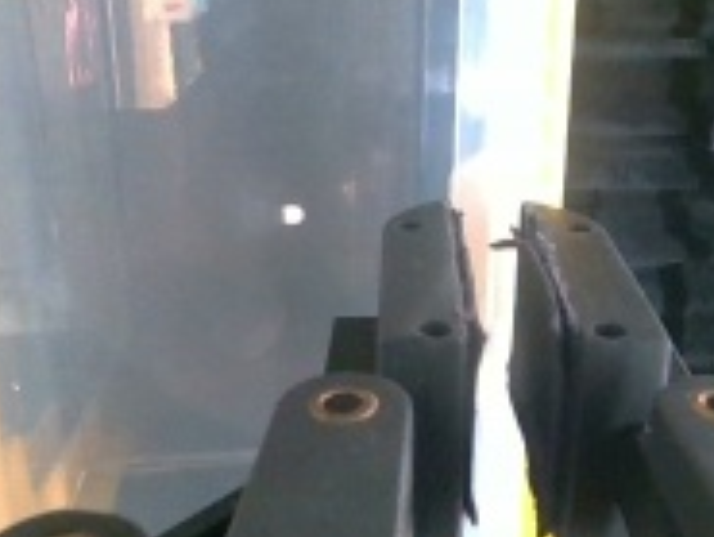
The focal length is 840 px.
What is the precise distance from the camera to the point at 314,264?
137 millimetres

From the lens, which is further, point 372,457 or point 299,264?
point 299,264

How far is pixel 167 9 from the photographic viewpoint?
107 millimetres

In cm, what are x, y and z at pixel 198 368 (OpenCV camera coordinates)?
(-2.6, 1.7, 14.3)

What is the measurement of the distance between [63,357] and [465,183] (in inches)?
2.67

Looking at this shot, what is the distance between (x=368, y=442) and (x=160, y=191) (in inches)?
2.72

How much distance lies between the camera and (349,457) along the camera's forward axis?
0.066 metres

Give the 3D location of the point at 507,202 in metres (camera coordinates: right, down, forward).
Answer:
(0.020, -0.009, 0.110)

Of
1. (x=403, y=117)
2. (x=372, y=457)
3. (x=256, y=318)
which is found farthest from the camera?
(x=256, y=318)

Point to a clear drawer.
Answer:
(183, 179)

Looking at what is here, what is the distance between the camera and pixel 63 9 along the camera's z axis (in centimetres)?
10.4

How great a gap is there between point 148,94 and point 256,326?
0.145 ft

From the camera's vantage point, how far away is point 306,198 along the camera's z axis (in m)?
0.130

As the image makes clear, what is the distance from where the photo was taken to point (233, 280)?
0.136m

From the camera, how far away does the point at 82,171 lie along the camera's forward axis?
0.391 ft

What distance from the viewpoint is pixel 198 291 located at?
0.446 ft

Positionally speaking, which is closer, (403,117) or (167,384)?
(403,117)
